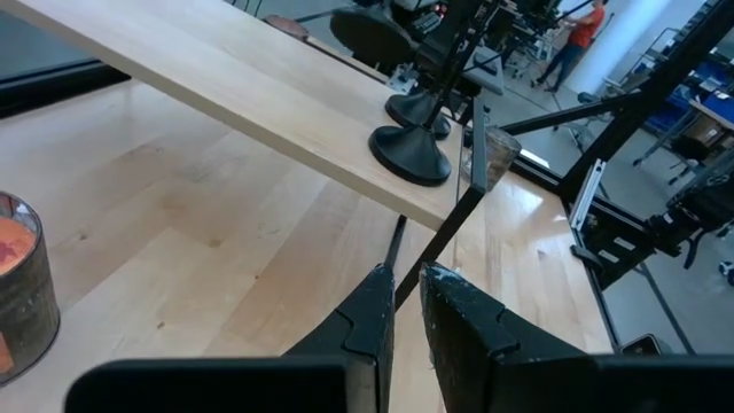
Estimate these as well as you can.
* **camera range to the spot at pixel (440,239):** 25 cm.
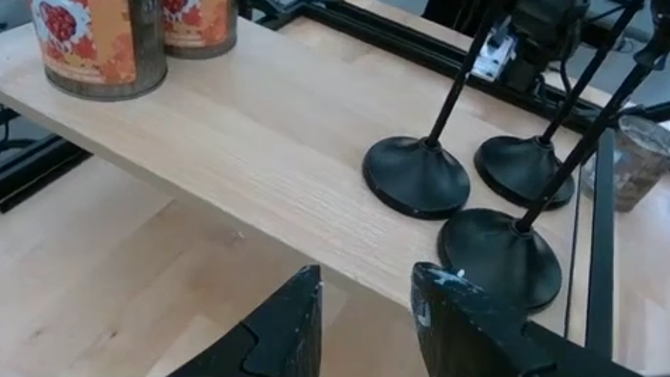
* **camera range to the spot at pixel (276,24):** 70 cm.
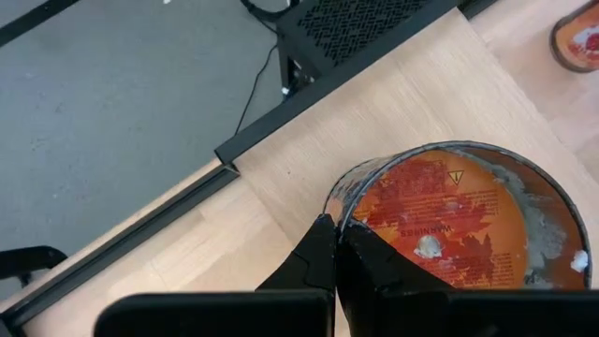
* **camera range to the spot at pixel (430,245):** 12 cm.
